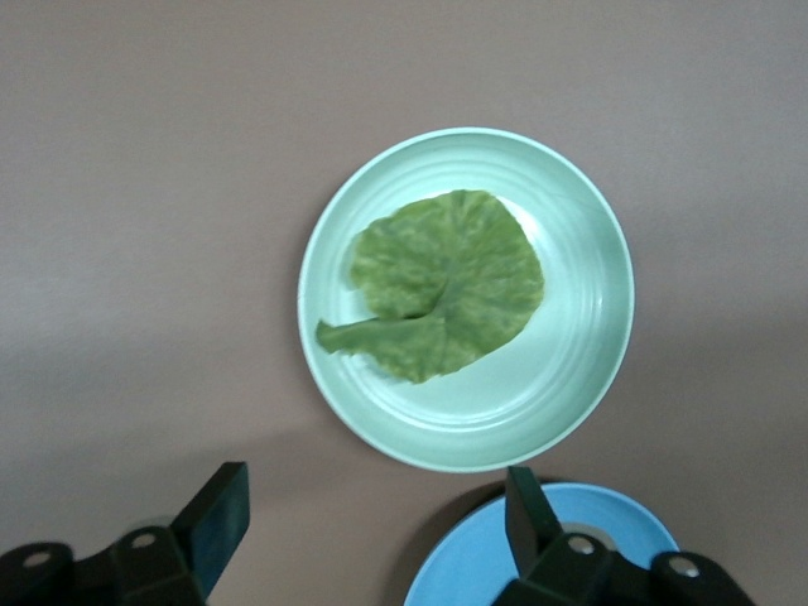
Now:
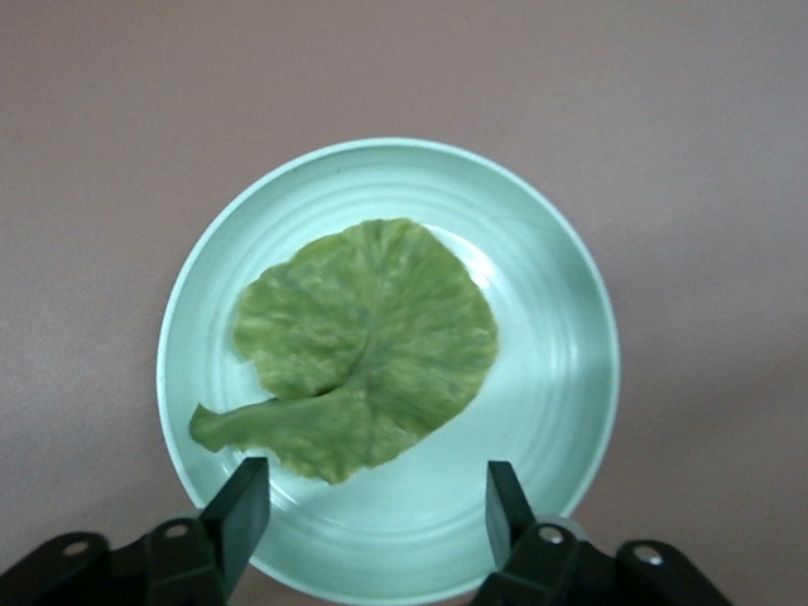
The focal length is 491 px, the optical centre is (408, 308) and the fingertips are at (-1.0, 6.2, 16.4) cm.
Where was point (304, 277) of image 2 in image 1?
[402, 229]
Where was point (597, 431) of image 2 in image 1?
[609, 366]
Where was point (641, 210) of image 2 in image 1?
[667, 195]
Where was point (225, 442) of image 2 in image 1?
[338, 347]
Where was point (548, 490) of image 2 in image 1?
[567, 405]
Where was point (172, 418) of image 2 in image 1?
[307, 325]
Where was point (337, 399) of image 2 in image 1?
[426, 322]
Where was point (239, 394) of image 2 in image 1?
[348, 313]
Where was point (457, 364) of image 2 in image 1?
[510, 305]
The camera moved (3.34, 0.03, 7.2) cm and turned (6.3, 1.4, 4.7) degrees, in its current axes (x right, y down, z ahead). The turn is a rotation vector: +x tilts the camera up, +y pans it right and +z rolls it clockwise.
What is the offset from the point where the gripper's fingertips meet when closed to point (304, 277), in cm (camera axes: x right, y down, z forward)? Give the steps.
Same point in image 1: (402, 229)
Lens distortion: small
With the camera's turn undone = (402, 229) rotated by (-6.3, -1.4, -4.7) degrees = (386, 285)
Disparity in x = 386 - 304 = 82 px
Pixels from centre = 386 - 408 = -22 px
Depth = (focal length * move right - pixels from centre * move ahead) / disparity = (491 * 3.34 - (-22) * 7.2) / 82 = (1639.94 - (-158.4)) / 82 = 1798.34 / 82 = 21.9 cm
Right of the camera = (x - centre x) * depth / focal length = (304 - 408) * 21.9 / 491 = -4.6 cm
Down from the camera = (y - centre y) * depth / focal length = (277 - 308) * 21.9 / 491 = -1.4 cm
From the fingertips = (right, down, depth) - fingertips = (-4.6, -1.4, 21.9) - (-1.0, 6.2, 16.4) = (-3.6, -7.6, 5.5) cm
Between the fingers? no
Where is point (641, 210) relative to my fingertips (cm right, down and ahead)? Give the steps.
Same point in image 1: (667, 195)
Lens distortion: small
With the camera's turn undone = (667, 195) rotated by (-6.3, -1.4, -4.7) degrees = (639, 232)
Disparity in y = 232 - 210 = 22 px
Pixels from centre = 232 - 308 = -76 px
Depth = (focal length * move down - pixels from centre * move ahead) / disparity = (491 * 0.03 - (-76) * 7.2) / 22 = (14.73 - (-547.2)) / 22 = 561.93 / 22 = 25.5 cm
Right of the camera ~ 12.3 cm
Down from the camera ~ -5.2 cm
From the fingertips = (right, down, depth) - fingertips = (12.3, -5.2, 25.5) - (-1.0, 6.2, 16.4) = (13.3, -11.4, 9.1) cm
Between the fingers? no
